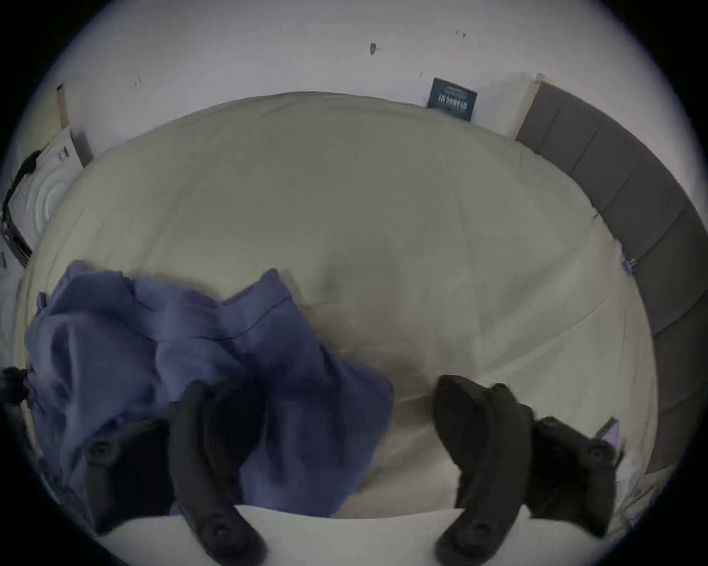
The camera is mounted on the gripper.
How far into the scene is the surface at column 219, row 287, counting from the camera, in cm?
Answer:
About 12.3 centimeters
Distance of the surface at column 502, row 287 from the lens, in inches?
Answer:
About 5.7 inches
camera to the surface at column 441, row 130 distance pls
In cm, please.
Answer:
About 33.1 centimeters
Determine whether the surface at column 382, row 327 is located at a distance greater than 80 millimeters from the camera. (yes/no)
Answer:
Yes
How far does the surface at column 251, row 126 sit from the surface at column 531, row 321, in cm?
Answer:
About 47.1 centimeters
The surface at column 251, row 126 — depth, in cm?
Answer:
About 27.1 centimeters
